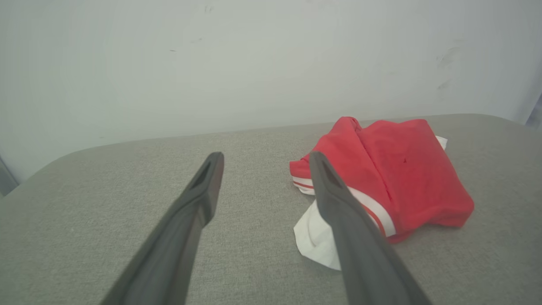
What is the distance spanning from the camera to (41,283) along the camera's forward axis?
0.200 metres

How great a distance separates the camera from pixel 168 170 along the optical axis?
13.72 inches

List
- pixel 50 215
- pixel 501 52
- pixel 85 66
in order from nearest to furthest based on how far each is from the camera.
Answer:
pixel 50 215
pixel 85 66
pixel 501 52

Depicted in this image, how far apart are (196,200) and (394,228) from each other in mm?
190

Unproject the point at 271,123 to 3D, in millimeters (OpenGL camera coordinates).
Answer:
(-1, 93, -688)

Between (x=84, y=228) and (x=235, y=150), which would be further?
(x=235, y=150)

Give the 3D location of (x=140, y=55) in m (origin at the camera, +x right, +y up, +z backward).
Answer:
(-0.340, 0.253, -0.544)

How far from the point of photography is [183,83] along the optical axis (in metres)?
0.595

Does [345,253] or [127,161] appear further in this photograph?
[127,161]

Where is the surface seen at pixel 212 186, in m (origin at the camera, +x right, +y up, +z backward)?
(-0.023, -0.014, -0.086)

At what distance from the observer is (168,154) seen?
39.8 centimetres

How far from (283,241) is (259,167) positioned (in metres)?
0.135

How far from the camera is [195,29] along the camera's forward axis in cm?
53.1

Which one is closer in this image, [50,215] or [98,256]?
[98,256]

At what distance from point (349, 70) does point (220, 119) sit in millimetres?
423

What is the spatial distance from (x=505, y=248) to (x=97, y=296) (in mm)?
404

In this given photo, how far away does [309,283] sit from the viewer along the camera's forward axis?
19.8cm

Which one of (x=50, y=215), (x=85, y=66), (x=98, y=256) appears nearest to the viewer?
(x=98, y=256)

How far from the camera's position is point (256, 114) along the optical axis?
66.7cm

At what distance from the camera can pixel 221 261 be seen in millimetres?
215

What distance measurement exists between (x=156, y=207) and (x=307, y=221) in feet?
0.625

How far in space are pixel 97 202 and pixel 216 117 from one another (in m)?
0.411

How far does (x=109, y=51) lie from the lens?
53.0 centimetres
